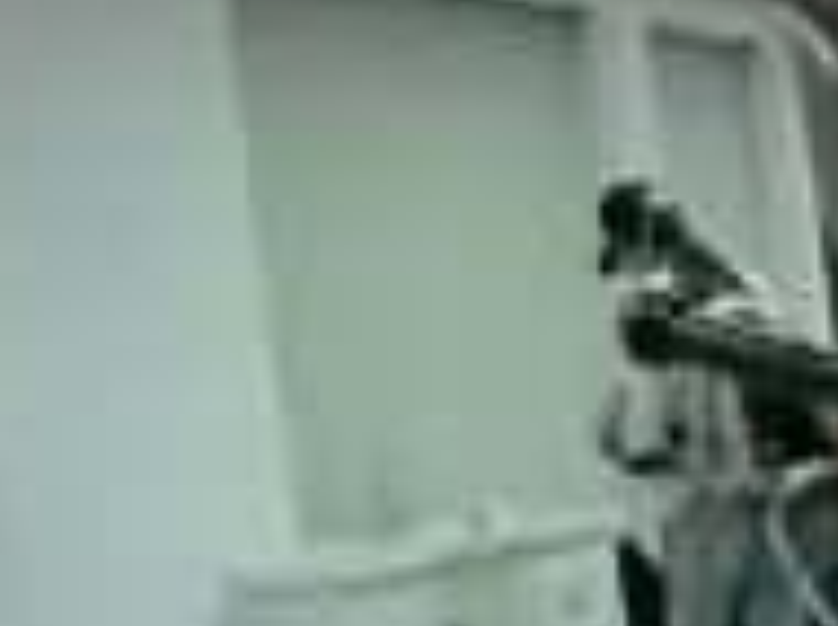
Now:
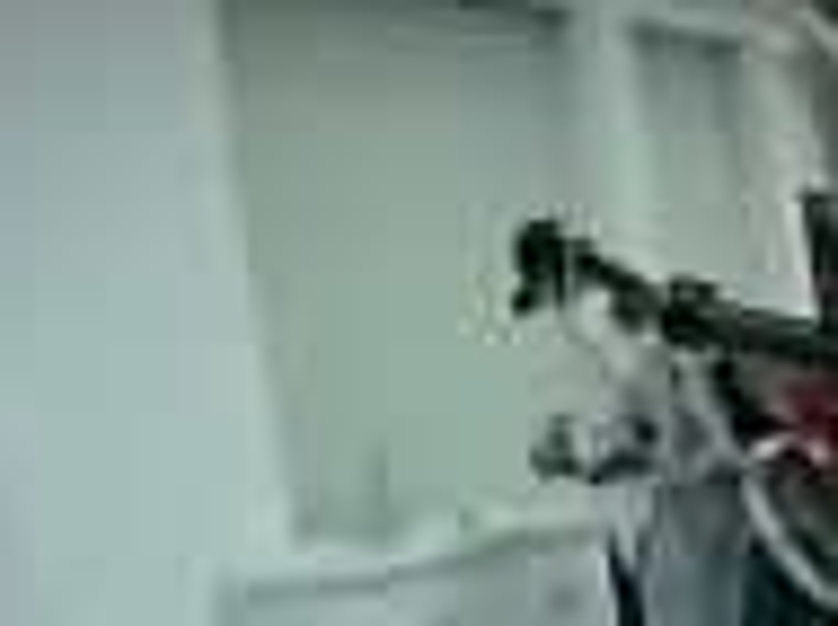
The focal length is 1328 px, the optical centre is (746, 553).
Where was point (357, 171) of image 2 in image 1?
[371, 174]
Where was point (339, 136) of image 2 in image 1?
[354, 138]
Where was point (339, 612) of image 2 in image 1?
[343, 614]
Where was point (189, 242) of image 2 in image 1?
[200, 241]
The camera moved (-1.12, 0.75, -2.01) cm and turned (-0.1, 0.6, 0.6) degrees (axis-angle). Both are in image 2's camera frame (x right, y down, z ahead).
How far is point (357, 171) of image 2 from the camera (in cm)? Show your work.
Same point in image 1: (371, 174)
Lens distortion: too large to triangulate
Estimated depth ≈ 388.2 cm
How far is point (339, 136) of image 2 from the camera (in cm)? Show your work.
Same point in image 1: (354, 138)
Lens distortion: too large to triangulate
Estimated depth ≈ 383.2 cm
